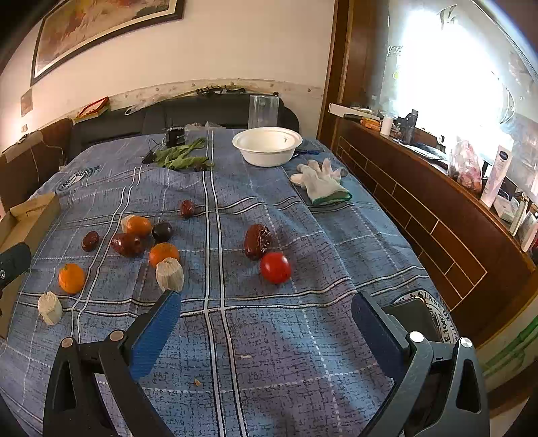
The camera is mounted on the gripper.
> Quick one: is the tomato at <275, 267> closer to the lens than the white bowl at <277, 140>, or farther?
closer
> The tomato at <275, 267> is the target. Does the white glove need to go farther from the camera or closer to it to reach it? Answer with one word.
closer
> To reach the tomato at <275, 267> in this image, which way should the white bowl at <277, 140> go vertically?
down
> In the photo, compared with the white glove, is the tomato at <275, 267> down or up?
down
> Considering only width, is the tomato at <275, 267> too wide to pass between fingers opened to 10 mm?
yes
